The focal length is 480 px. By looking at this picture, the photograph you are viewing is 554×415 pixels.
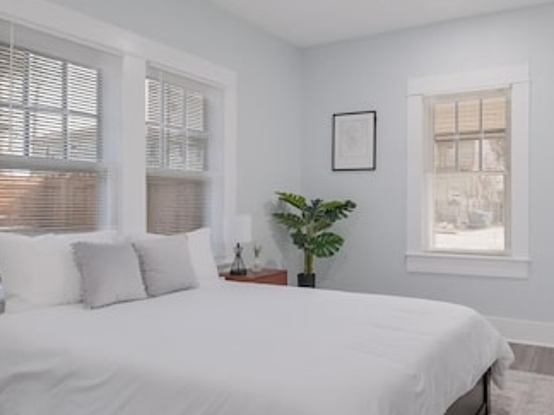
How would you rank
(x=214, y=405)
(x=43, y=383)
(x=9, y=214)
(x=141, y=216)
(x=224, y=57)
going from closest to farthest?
(x=214, y=405)
(x=43, y=383)
(x=9, y=214)
(x=141, y=216)
(x=224, y=57)

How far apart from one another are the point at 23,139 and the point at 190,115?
1.42 metres

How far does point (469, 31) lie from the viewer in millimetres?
4316

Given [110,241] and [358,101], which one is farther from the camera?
[358,101]

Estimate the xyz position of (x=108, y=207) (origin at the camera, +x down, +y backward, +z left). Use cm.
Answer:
(1, -365, 116)

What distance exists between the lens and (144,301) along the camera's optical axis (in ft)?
9.56

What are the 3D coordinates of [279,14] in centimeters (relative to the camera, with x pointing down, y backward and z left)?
(-178, -453, -6)

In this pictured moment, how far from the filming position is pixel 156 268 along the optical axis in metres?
3.13

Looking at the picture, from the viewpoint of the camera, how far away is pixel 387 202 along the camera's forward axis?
4826mm

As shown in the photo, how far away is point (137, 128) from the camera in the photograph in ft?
12.2

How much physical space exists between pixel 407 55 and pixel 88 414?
4.13 metres

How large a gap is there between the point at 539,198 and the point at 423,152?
1179mm

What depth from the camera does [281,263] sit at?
5240mm

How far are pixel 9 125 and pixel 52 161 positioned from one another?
0.31 m

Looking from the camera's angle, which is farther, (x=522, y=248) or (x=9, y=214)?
(x=522, y=248)

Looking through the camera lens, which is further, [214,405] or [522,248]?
[522,248]

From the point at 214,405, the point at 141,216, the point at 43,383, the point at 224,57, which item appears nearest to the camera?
the point at 214,405

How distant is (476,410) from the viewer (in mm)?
2522

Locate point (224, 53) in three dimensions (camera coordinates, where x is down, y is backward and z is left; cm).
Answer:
(-138, -446, 43)

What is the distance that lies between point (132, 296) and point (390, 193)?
2823mm

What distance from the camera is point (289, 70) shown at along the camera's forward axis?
5.31m

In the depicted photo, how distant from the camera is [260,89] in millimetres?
4893

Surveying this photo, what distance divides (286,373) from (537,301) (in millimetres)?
3282
